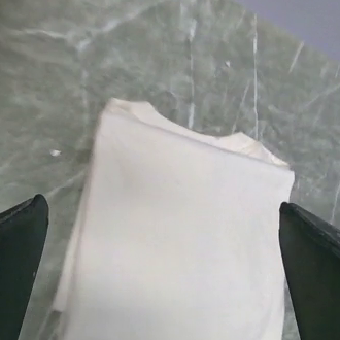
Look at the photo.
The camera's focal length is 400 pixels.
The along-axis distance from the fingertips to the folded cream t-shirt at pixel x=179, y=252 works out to 11 centimetres.
